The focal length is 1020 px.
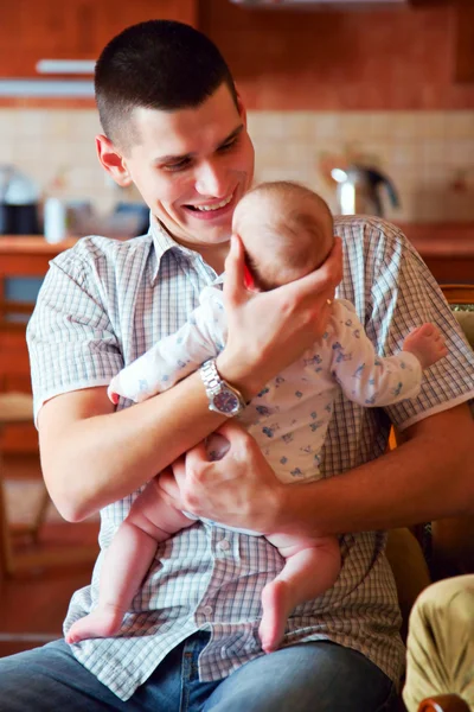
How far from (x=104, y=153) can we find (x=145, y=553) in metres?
0.65

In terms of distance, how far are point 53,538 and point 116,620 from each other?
2571mm

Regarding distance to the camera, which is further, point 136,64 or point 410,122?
point 410,122

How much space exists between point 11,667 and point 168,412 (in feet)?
1.28

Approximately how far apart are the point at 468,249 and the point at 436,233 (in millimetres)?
532

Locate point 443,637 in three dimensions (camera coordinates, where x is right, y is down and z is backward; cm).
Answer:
(21, 28, -102)

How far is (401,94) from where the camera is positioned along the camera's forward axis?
4879 millimetres

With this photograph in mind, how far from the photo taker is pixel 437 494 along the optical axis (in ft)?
4.48

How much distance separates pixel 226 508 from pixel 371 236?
1.53 ft

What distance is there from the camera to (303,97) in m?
4.94

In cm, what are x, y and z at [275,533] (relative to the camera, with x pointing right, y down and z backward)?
(5, 23, -131)

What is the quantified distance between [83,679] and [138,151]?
0.74 metres

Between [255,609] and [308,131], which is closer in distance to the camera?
[255,609]

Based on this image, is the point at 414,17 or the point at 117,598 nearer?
the point at 117,598

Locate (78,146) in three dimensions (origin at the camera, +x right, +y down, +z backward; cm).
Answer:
(-78, -104, -506)

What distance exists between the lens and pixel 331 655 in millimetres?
1264

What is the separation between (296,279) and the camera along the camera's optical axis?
128 centimetres

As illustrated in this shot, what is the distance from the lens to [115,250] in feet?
5.02

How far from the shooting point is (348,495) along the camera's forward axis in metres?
1.31

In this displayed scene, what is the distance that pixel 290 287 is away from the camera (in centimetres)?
124

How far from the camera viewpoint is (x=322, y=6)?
4.78 meters
